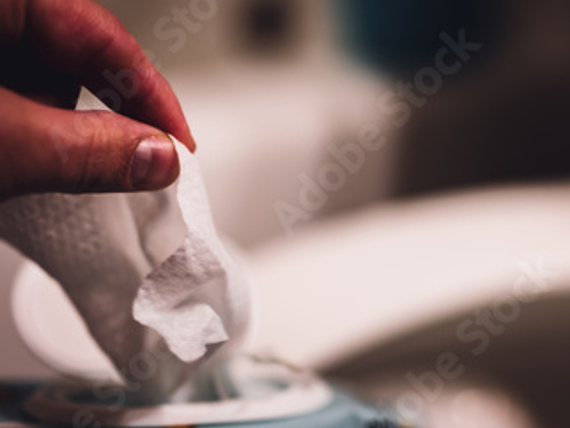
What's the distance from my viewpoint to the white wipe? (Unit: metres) 0.368 m.
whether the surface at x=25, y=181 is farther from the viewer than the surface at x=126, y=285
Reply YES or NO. NO.
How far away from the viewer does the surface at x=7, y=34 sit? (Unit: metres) 0.328 m.
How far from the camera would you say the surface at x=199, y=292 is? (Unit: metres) 0.352 m.
